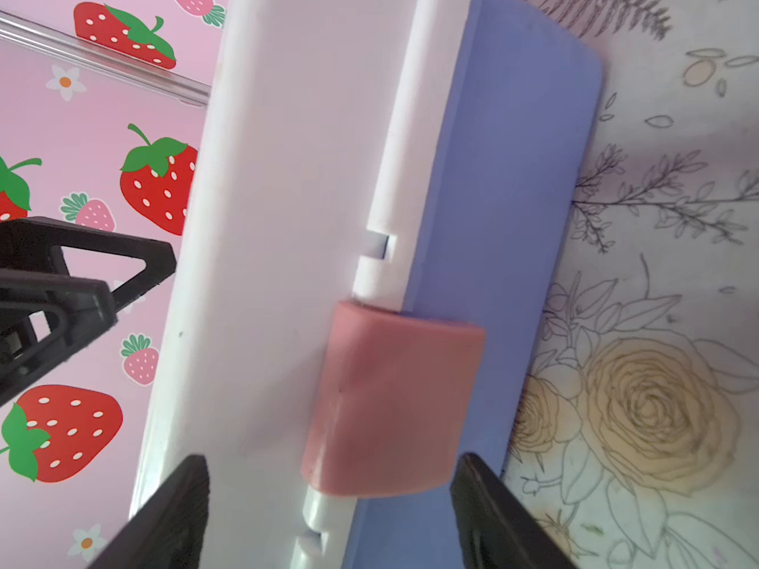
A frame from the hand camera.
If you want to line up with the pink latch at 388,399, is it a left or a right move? right
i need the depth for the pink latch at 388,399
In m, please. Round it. 0.10
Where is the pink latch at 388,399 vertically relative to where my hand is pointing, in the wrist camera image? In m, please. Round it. 0.01 up
